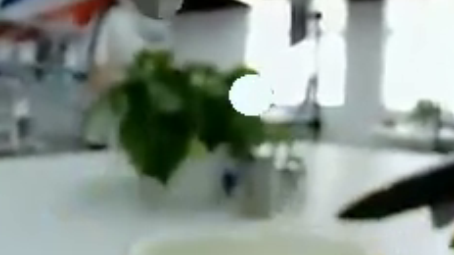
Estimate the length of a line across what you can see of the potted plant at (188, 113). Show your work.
Real size ~ 26.3 cm
Edges: (135, 169), (231, 69)
Size in the image = sqrt((231 - 135)**2 + (169 - 69)**2) = 139 px
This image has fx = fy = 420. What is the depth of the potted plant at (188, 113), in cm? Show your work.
Depth = focal length * real size / size in the image = 420 * 26.3 / 139 = 79.5 cm
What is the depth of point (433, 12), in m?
5.055
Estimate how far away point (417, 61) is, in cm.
512.2
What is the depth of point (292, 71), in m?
5.857
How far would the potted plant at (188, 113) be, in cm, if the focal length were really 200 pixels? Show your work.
Depth = focal length * real size / size in the image = 200 * 26.3 / 139 = 37.8 cm
